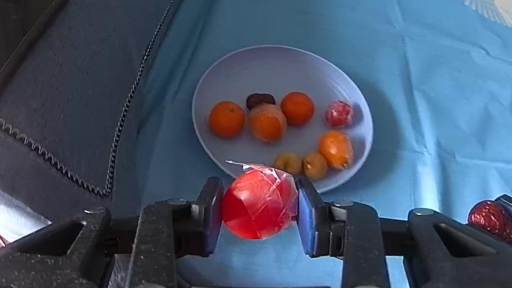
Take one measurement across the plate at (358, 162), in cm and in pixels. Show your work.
Real size ≈ 20.3 cm
Opposite edges: (192, 99), (373, 132)
Size in pixels = sqrt((373 - 192)^2 + (132 - 99)^2) = 184 px
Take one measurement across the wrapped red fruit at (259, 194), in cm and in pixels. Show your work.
Real size ≈ 2.9 cm
Opposite edges: (259, 165), (259, 239)
Size in pixels = 239 - 165 = 74 px
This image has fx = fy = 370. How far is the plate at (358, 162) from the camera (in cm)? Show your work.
Depth = focal length * real size / size in pixels = 370 * 20.3 / 184 = 40.8 cm
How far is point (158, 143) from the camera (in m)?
0.37
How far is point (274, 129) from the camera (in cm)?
37.8
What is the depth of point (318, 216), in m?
0.11
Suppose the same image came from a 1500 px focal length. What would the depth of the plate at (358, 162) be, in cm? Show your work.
Depth = focal length * real size / size in pixels = 1500 * 20.3 / 184 = 165.5 cm
